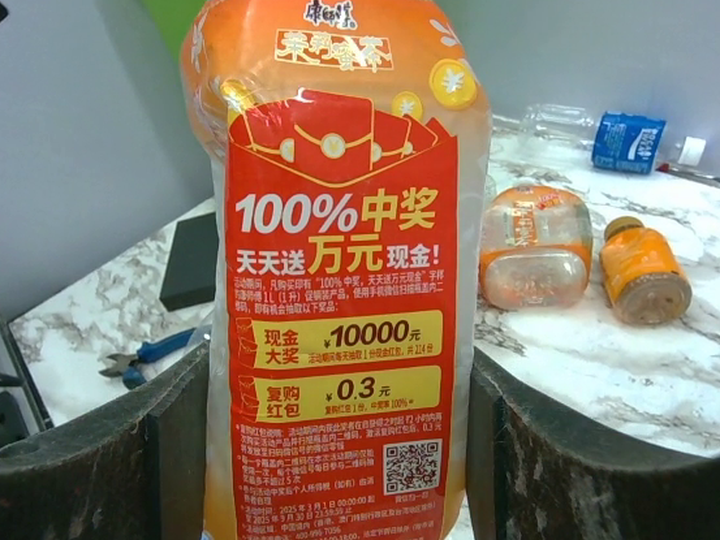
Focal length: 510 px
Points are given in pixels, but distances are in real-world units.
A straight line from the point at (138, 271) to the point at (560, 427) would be 28.1 inches long.
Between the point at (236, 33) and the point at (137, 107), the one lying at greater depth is the point at (137, 107).
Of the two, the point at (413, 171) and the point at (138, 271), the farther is the point at (138, 271).
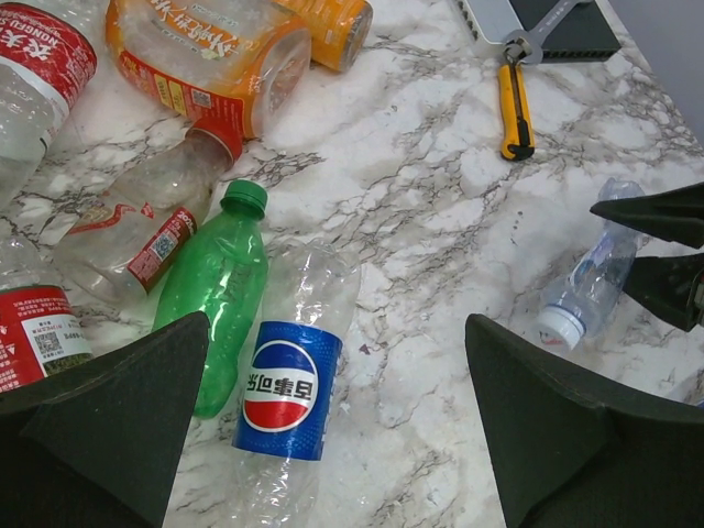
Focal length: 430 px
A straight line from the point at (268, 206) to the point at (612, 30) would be 23.7 inches long.
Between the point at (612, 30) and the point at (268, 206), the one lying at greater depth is the point at (612, 30).
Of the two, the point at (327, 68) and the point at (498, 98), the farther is the point at (498, 98).
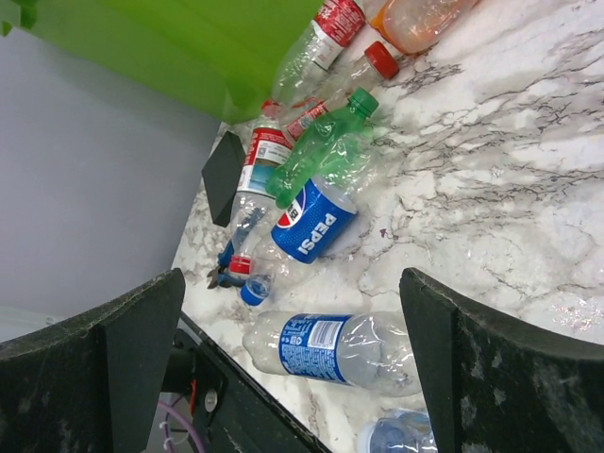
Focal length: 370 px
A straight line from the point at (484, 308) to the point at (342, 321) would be 8.5 inches long.
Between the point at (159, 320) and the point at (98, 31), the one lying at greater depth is the point at (98, 31).
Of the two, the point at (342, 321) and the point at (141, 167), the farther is the point at (141, 167).
